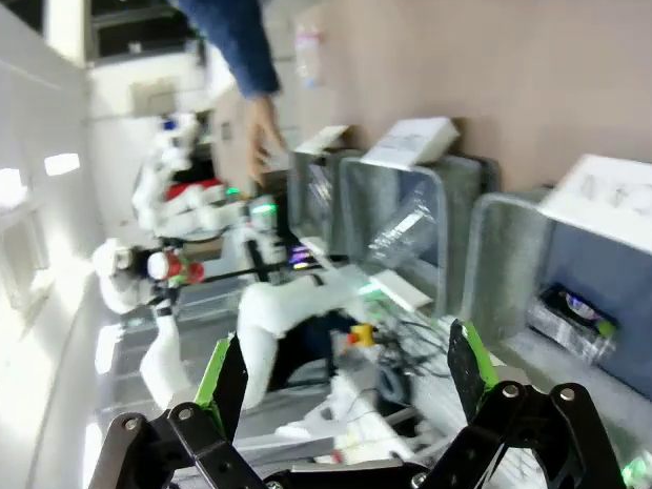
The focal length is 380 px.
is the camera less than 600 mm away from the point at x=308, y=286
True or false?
false

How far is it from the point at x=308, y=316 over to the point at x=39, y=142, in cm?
about 374.0 cm

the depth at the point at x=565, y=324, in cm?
about 36.2 cm

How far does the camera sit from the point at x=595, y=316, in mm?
about 346 mm

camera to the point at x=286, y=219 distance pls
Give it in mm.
about 2143 mm

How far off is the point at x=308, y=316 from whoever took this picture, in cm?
about 103.4 cm

